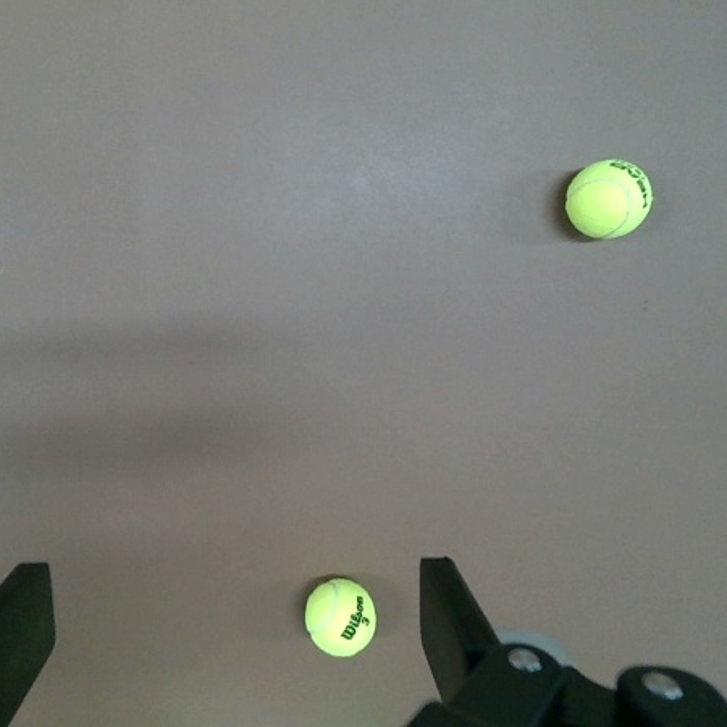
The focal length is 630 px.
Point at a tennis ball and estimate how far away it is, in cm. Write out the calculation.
Pixel: (609, 193)
Endpoints: (609, 160), (609, 238)
Size in the image = 238 - 160 = 78 px
Real size ≈ 6.5 cm
Depth = focal length · real size / size in the image = 630 · 6.5 / 78 = 52.5 cm
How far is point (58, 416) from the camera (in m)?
0.598
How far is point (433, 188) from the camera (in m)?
0.565
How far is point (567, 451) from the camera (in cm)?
60.4
